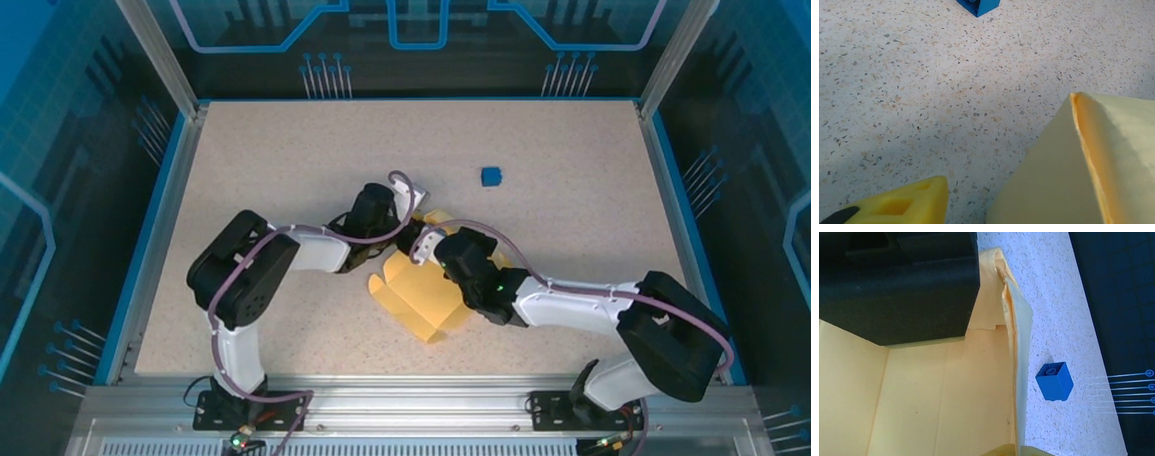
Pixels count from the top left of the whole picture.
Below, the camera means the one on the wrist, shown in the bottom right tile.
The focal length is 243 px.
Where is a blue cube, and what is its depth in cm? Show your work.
Location: (1054, 381)
Endpoints: (1048, 363), (1062, 401)
Apparent span = √((1062 - 1048)² + (401 - 363)²) = 40 px
True span ≈ 5.3 cm
Distance from the camera = focal length · true span / apparent span = 243 · 5.3 / 40 = 32.2 cm
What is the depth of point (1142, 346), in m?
0.52
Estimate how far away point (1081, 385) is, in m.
0.43
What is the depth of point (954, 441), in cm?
13.4
